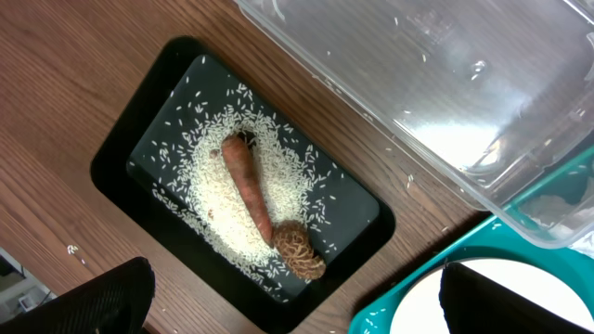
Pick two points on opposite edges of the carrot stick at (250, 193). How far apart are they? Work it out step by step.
True size ≈ 12.1 cm
Opposite edges: (229, 136), (270, 245)
Apparent size = √((270 − 229)² + (245 − 136)²) = 116 px
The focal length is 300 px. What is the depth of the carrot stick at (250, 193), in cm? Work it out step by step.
Depth = focal length × true size / apparent size = 300 × 12.1 / 116 = 31.3 cm
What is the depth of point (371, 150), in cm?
30.0
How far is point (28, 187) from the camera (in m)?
0.372
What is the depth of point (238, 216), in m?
0.330
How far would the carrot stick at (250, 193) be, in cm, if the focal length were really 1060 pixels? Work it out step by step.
Depth = focal length × true size / apparent size = 1060 × 12.1 / 116 = 110.6 cm
